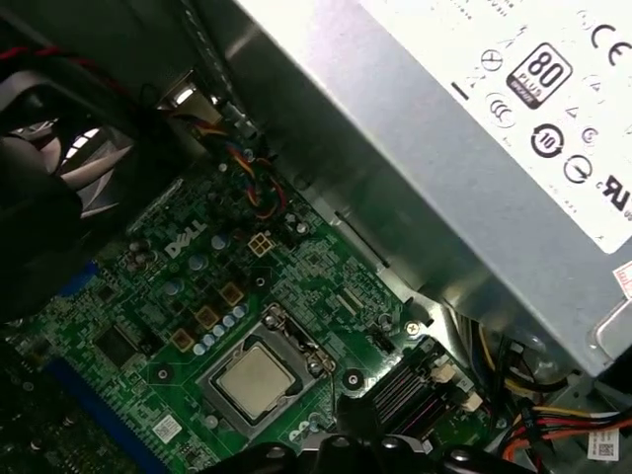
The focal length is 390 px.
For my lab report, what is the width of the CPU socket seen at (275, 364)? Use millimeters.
Approximately 45 millimeters.
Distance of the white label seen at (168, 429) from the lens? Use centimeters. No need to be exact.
It's 22 centimeters away.
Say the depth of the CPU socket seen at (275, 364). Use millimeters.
The CPU socket seen at (275, 364) sits about 213 millimeters away.
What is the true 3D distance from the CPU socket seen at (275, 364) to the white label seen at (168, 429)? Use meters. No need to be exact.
It's about 0.07 meters.
